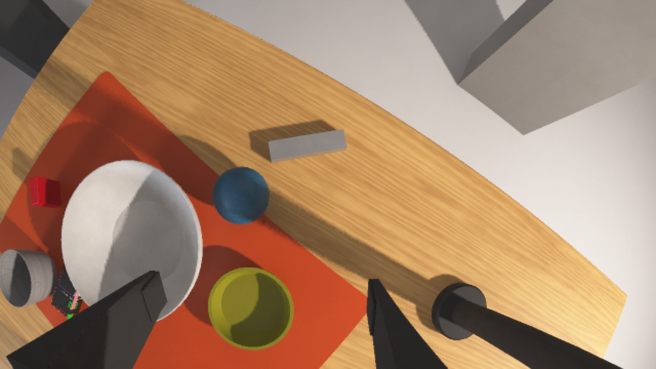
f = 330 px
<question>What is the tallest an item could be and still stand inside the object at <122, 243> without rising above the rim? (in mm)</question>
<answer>73 mm</answer>
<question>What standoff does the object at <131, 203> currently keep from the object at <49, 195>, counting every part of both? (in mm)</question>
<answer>73 mm</answer>
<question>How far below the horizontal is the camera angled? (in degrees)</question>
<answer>80 deg</answer>
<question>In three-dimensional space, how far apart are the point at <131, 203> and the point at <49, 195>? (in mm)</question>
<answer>151 mm</answer>
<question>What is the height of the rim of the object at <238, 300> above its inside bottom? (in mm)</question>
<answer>27 mm</answer>
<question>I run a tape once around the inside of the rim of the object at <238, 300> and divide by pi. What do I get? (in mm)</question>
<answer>106 mm</answer>
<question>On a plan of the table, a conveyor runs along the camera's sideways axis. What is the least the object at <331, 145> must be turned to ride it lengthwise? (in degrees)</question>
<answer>11 deg</answer>
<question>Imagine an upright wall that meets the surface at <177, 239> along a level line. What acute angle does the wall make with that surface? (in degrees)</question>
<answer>88 deg</answer>
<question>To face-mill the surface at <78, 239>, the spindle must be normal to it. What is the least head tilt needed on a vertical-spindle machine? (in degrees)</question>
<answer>67 deg</answer>
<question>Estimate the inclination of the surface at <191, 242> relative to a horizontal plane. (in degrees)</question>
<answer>42 deg</answer>
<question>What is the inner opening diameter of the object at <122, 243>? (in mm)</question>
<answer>206 mm</answer>
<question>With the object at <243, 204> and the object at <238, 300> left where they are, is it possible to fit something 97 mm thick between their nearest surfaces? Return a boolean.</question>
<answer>false</answer>
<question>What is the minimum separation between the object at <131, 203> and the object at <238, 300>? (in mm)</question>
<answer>27 mm</answer>
